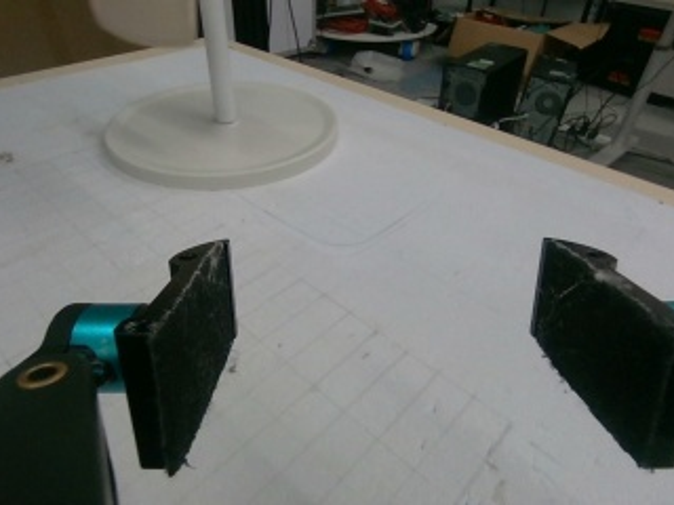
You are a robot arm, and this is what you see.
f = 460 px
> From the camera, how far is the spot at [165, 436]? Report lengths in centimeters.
7.0 centimeters
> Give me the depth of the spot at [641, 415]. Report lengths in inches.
2.8 inches
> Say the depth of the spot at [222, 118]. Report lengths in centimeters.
41.4 centimeters
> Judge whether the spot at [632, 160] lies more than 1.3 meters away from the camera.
yep
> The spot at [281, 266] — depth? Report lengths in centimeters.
28.3 centimeters
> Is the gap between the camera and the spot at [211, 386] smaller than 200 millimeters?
yep
